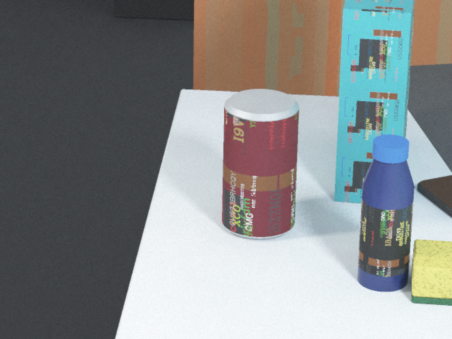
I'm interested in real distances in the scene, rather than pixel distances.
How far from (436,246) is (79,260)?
65.55 inches

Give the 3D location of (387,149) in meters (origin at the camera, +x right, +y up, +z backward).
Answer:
(0.132, 0.017, -1.509)

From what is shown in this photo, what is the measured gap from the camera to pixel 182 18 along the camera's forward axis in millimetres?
4266

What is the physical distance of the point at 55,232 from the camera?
3.261 meters

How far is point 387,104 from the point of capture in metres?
1.668

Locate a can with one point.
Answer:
(260, 164)

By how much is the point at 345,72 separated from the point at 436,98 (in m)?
0.312

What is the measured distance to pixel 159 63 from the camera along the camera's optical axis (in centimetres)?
402.2

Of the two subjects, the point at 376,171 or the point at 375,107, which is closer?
the point at 376,171

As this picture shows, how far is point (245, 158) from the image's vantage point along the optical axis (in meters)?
1.605

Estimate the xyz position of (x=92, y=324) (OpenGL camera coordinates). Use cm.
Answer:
(-21.6, -25.0, -296.4)

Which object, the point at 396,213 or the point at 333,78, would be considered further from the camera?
the point at 333,78

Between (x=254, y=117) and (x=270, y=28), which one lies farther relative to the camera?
(x=270, y=28)

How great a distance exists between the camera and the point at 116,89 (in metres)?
3.879

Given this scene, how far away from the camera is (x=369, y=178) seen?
152.8 cm

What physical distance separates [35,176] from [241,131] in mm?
1914

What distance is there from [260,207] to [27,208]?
5.808ft

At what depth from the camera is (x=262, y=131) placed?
159.1 cm
